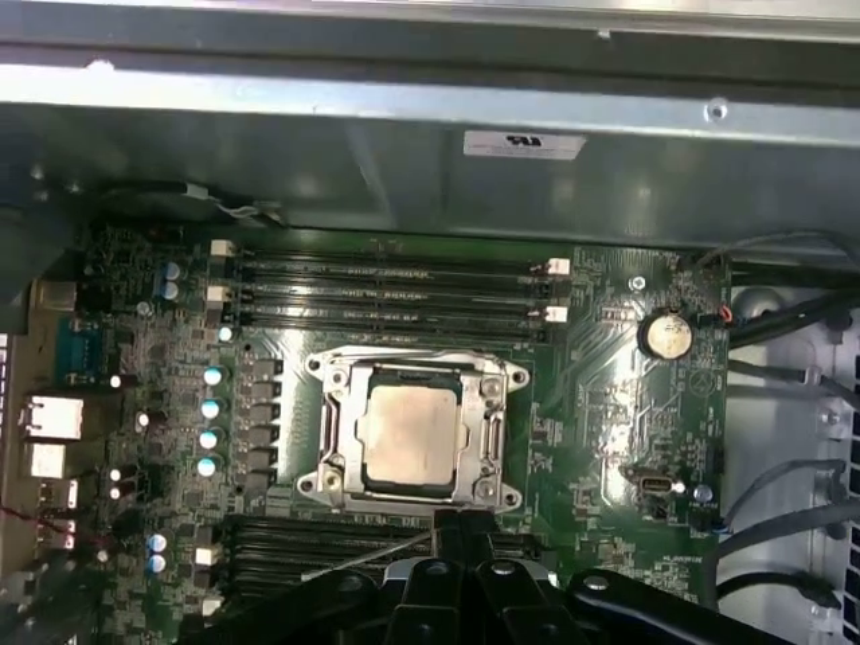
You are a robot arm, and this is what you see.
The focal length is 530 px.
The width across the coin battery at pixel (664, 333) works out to 2.4 cm.
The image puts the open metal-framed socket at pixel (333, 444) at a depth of 24.3 cm.
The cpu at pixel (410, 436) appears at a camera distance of 24.0 cm.
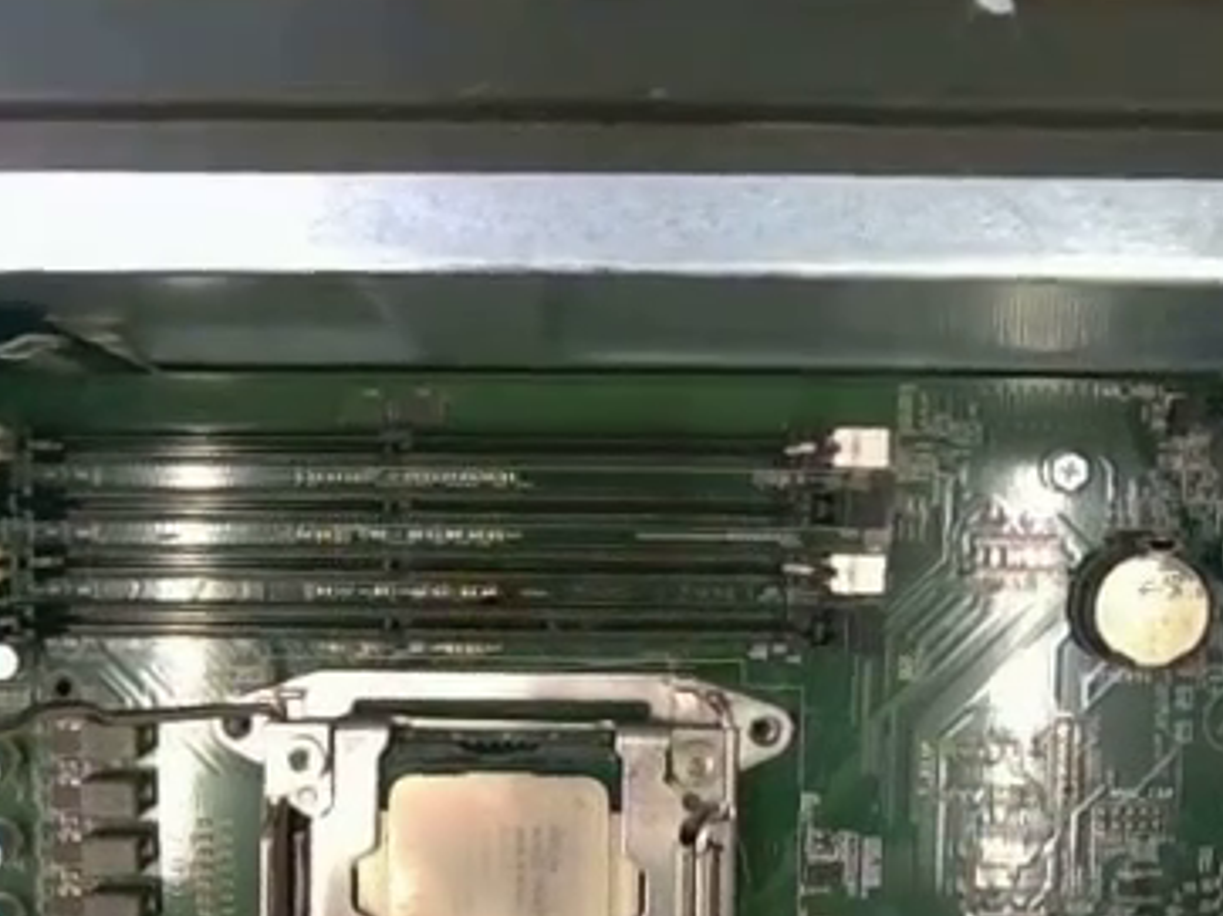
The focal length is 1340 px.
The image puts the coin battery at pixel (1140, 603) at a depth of 23.4 cm.
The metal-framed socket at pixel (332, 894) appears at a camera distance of 23.8 cm.
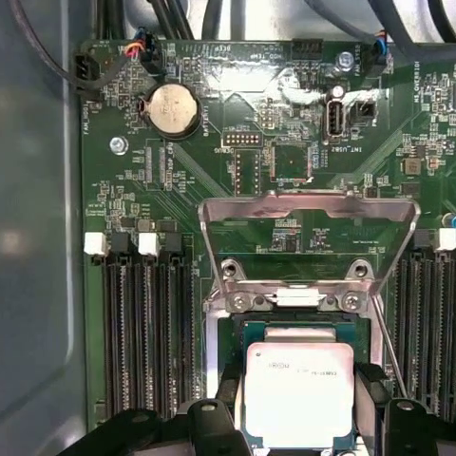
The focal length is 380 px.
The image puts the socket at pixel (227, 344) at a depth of 16.2 cm.
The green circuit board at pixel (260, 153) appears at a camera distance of 16.0 cm.
